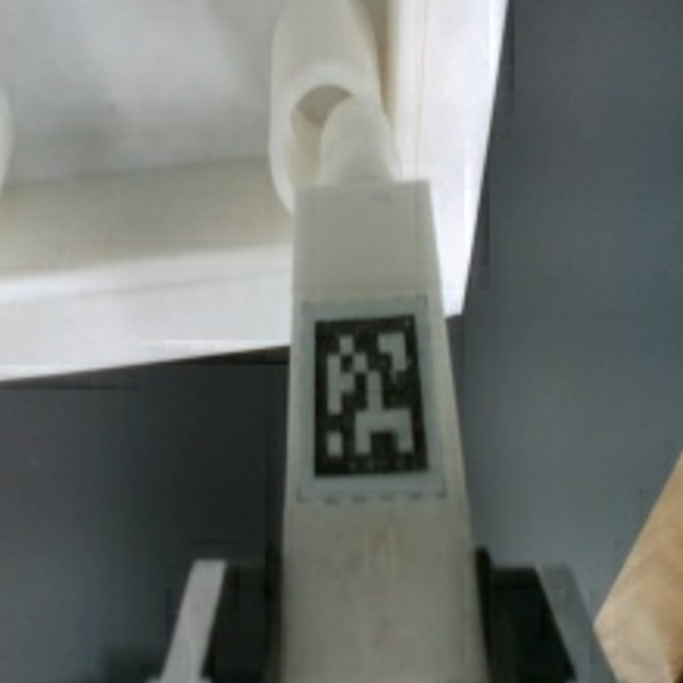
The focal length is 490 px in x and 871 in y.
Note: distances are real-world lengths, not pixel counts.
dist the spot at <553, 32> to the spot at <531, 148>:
26mm.
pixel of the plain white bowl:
Not found.
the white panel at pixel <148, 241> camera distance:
156mm.
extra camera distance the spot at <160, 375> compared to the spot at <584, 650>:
153mm.
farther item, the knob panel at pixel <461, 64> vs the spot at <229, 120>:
Not in this picture.
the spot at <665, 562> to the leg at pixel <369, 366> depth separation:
2016mm.
